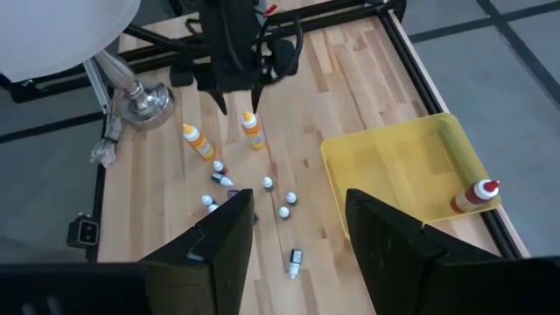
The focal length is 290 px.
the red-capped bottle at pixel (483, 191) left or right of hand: right
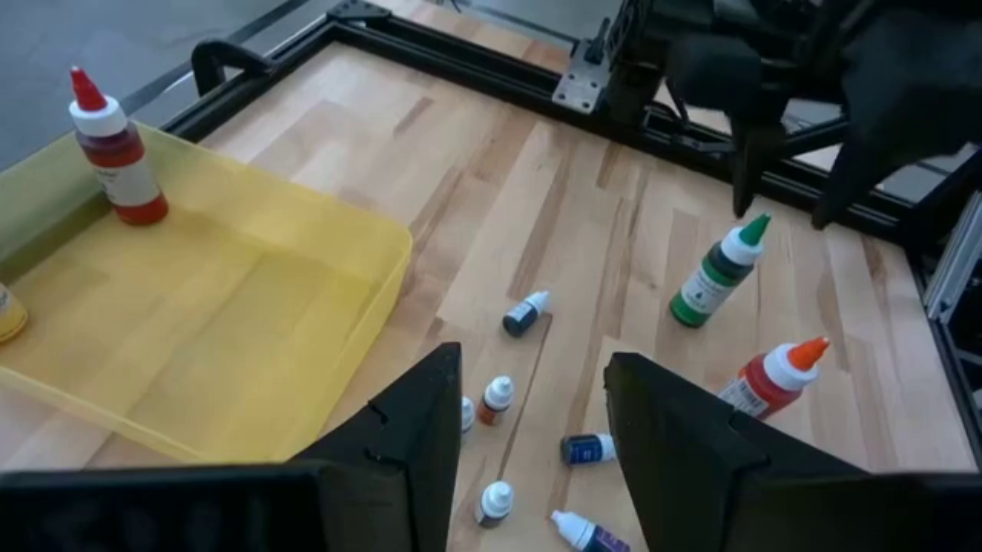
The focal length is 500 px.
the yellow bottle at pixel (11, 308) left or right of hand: left
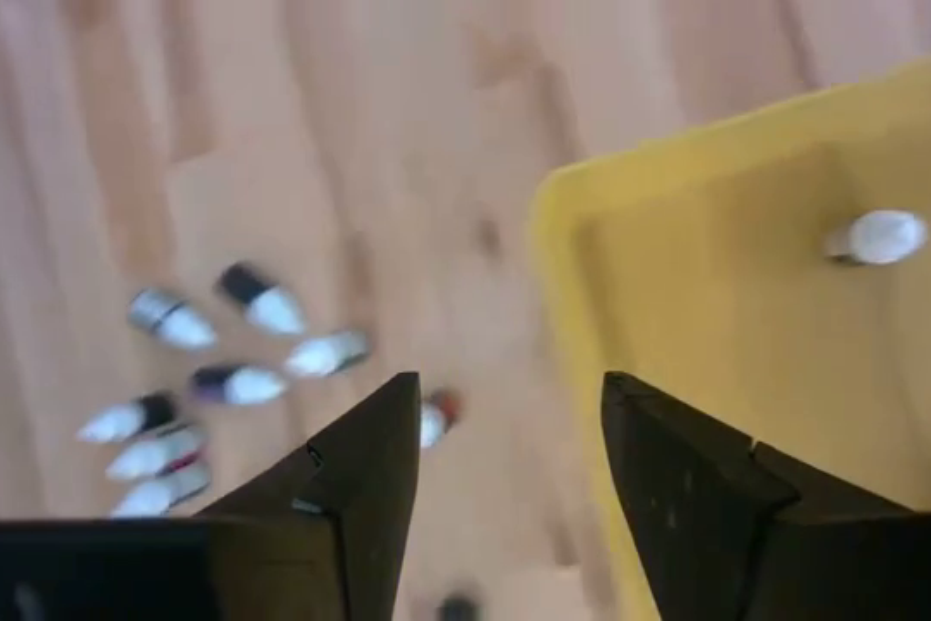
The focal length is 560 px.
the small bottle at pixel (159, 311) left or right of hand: left
